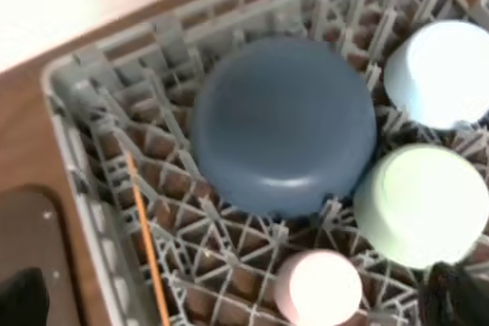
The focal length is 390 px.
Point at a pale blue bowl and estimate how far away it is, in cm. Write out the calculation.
Position in the image: (445, 71)
Edges: (409, 36), (485, 113)
Span in pixels = √((485 − 409)² + (113 − 36)²) = 108 px
Real span ≈ 11.0 cm
Depth = focal length × real span ÷ span in pixels = 390 × 11.0 ÷ 108 = 39.7 cm
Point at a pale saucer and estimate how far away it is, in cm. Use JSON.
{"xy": [422, 203], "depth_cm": 33.2}
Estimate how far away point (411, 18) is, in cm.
50.2
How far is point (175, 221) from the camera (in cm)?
44.2
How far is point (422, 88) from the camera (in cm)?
38.4
